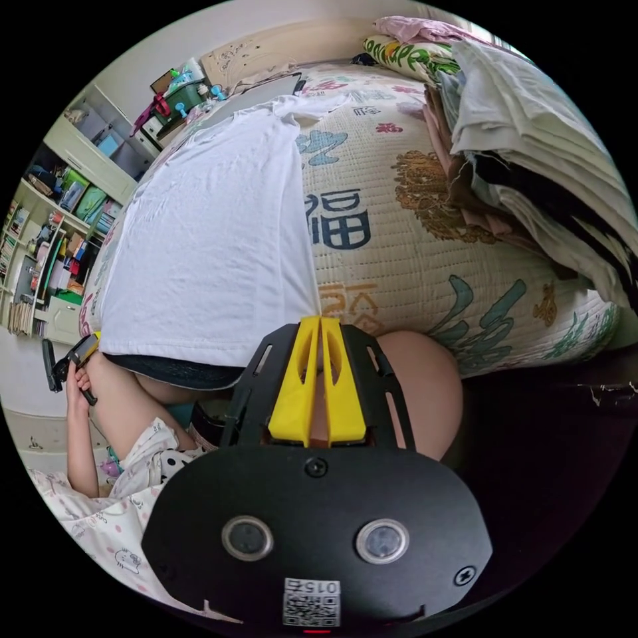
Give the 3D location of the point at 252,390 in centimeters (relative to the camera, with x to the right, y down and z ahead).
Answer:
(-2.7, 2.8, 7.2)

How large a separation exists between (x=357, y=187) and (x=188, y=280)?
256 millimetres

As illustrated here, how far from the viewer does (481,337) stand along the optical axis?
0.570 feet

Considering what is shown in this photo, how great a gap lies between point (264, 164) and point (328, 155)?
0.343 ft

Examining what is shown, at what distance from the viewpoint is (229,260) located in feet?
0.663

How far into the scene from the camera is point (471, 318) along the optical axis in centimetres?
16.8

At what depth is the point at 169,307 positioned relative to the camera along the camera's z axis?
0.212 meters

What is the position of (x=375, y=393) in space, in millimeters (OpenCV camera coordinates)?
(24, 29, 71)

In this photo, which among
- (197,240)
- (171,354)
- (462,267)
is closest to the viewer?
(462,267)

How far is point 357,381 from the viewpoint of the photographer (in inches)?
3.02

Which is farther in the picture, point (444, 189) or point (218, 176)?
point (218, 176)

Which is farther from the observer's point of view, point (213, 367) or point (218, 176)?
point (218, 176)

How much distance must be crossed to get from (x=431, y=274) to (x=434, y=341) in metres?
0.073

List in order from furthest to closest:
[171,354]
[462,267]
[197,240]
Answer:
[197,240] → [171,354] → [462,267]

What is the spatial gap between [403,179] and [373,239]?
0.387 ft

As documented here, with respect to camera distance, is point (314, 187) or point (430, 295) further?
point (314, 187)

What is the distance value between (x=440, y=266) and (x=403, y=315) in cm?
6.7

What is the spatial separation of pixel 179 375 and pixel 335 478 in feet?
0.788

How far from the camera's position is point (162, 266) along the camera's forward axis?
9.28 inches

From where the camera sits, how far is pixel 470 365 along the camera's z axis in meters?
0.212

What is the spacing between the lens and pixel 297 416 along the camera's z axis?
0.064m

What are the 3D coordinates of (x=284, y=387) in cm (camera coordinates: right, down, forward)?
(-1.4, 2.7, 7.5)

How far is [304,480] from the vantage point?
4.1 centimetres
